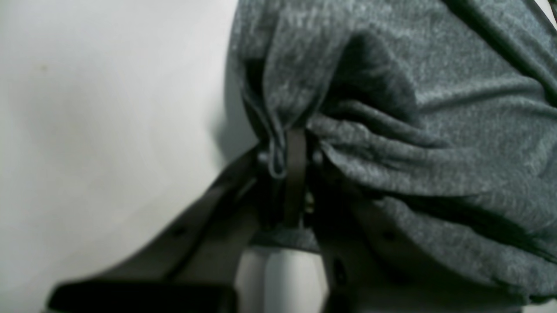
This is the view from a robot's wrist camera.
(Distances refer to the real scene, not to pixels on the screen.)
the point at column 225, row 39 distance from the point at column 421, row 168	139 millimeters
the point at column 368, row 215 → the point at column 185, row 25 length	132 millimeters
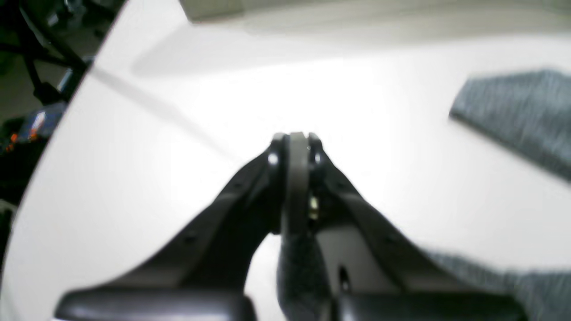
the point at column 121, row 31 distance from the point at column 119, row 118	280 millimeters
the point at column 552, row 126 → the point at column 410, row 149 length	130 millimeters
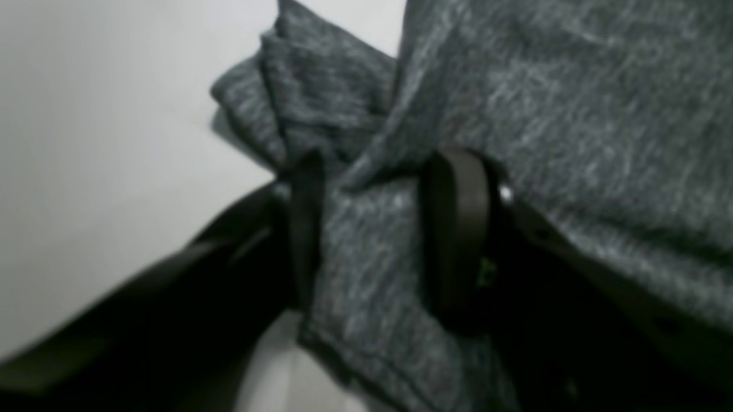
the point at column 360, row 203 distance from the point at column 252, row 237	36 millimeters
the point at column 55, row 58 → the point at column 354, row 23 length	98 millimeters
